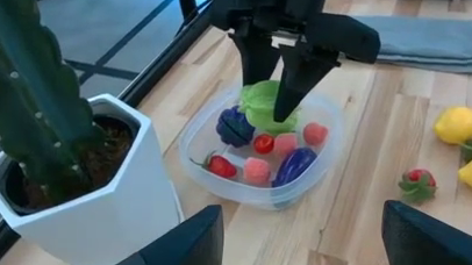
To stop the strawberry at pixel [419, 188] from being pushed sideways into the tupperware, which side of the strawberry at pixel [419, 188] should a stopper go on, right or left, as the camera sees it? Answer: left
Want the grey cloth at pixel [427, 43] farther from the image centre? Push it from which side, right or left? Answer: left
Someone facing the camera is told to glance toward the strawberry at pixel [419, 188]. With 12 o'clock straight ahead, should they glance nearer 9 o'clock or 3 o'clock? Answer: 9 o'clock
Would turning the camera left swing it toward or away from the grey cloth at pixel [427, 43]? Answer: away from
